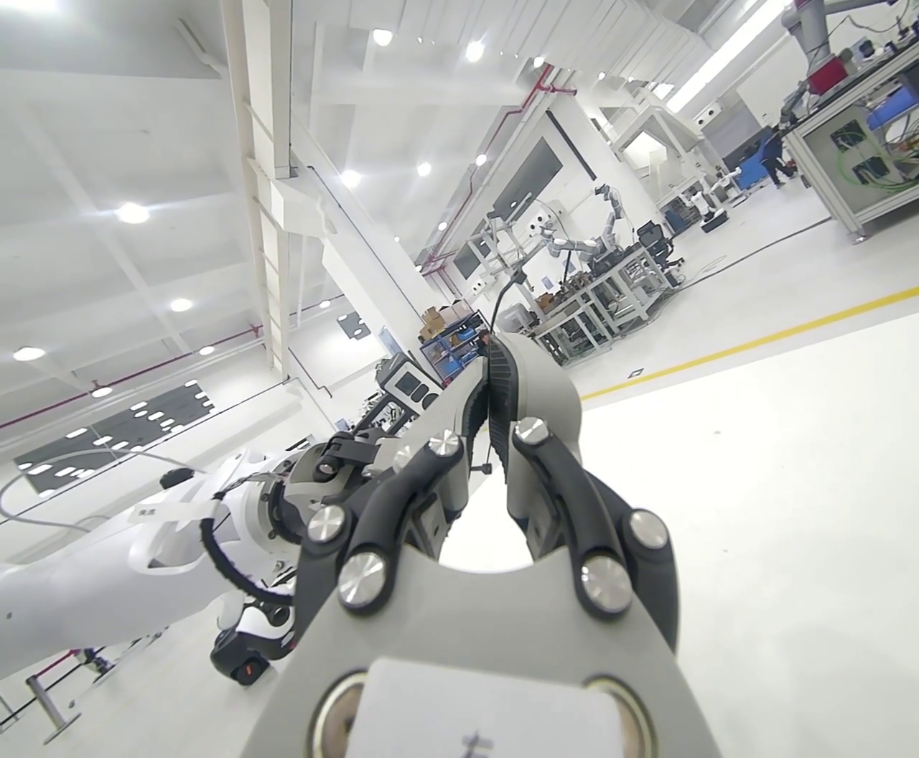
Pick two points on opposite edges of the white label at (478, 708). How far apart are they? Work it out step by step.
Real size ~ 3.7 cm
Opposite edges: (359, 708), (616, 708)
Size in the image = 616 - 359 = 257 px
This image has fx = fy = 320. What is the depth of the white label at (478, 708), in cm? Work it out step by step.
Depth = focal length * real size / size in the image = 320 * 3.7 / 257 = 4.6 cm
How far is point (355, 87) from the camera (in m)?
4.380
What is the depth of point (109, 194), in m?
3.873
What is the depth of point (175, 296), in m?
5.558
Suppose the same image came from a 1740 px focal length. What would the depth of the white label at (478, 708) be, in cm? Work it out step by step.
Depth = focal length * real size / size in the image = 1740 * 3.7 / 257 = 25.1 cm
